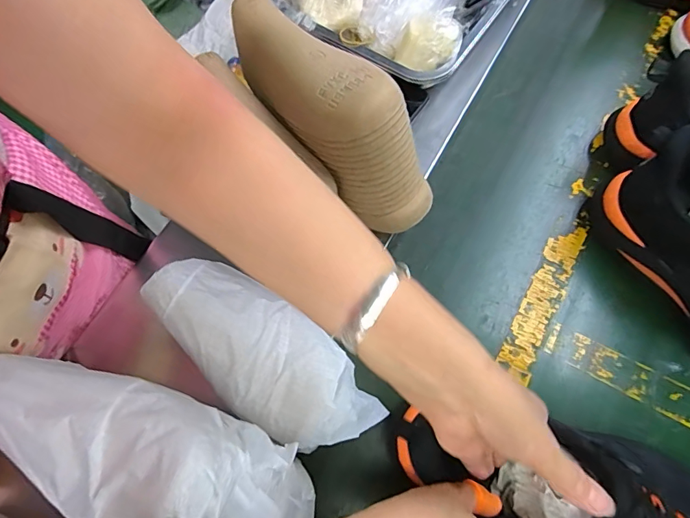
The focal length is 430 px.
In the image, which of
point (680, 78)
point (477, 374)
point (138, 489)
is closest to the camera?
point (477, 374)

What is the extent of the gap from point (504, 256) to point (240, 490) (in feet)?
1.17

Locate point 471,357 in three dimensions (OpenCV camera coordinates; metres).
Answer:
(0.070, 0.055, 0.242)

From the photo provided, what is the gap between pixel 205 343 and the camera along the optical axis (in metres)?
0.37

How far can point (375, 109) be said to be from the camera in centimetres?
34.1

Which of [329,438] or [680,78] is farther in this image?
[680,78]

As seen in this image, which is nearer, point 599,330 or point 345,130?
point 345,130

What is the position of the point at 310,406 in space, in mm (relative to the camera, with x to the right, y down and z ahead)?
(-28, 123, 362)

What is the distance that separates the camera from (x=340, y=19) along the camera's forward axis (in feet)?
1.77

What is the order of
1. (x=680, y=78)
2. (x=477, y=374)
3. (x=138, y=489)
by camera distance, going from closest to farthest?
1. (x=477, y=374)
2. (x=138, y=489)
3. (x=680, y=78)

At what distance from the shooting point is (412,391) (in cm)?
25.5

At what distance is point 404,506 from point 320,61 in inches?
13.45

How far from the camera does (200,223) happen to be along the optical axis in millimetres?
241

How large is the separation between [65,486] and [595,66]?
740 mm

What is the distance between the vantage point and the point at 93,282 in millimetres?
457

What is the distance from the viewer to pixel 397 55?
0.52 meters

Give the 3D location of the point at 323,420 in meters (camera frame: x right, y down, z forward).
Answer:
(-0.017, 0.134, 0.359)

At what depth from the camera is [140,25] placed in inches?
7.92

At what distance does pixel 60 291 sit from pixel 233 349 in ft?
0.54

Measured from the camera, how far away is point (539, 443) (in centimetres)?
24.7

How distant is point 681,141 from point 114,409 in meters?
0.52

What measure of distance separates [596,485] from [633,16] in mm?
650

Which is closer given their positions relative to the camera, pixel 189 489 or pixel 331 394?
pixel 189 489
